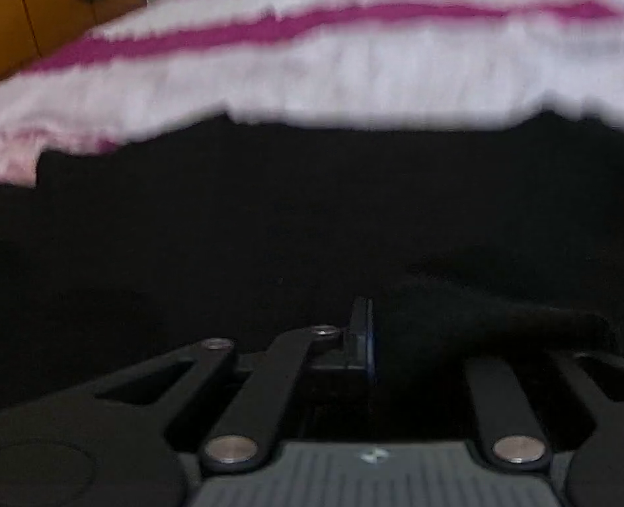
point 519,91 camera distance: 0.285 m.
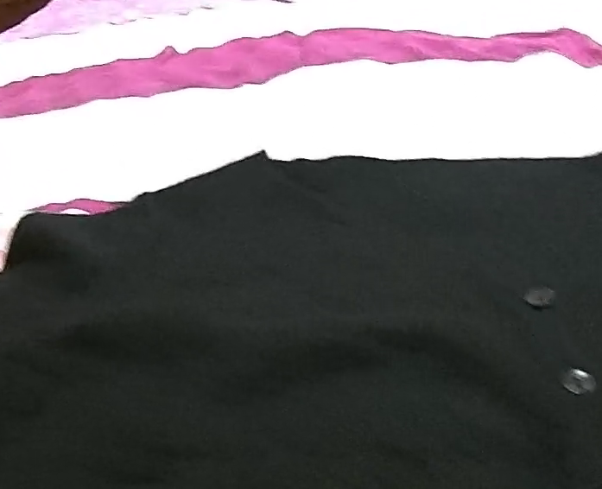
point 345,257 camera distance: 0.291 m.
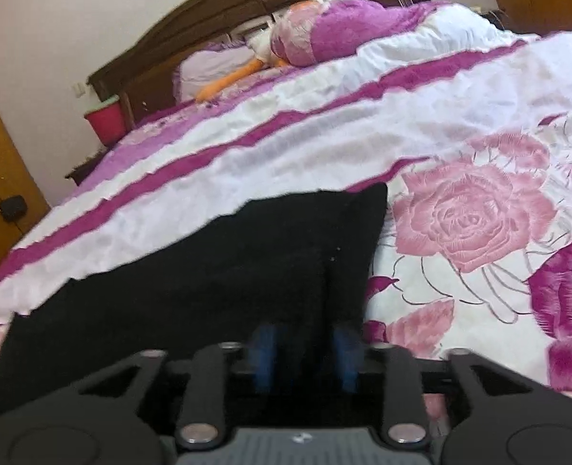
point 167,208 camera distance: 0.417 m.
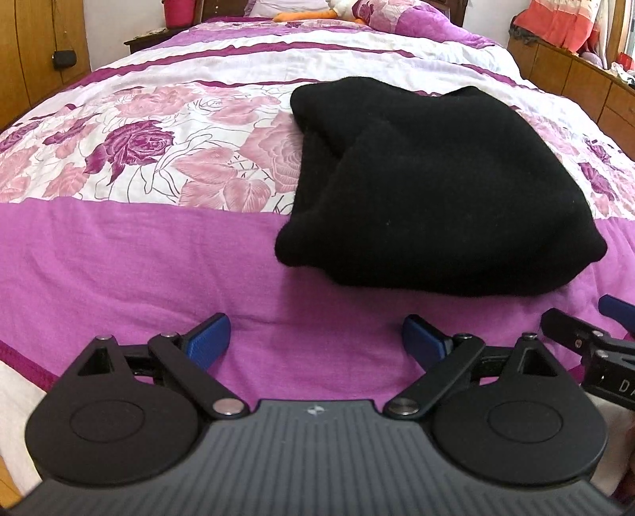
point 240,351 camera distance: 0.133 m.
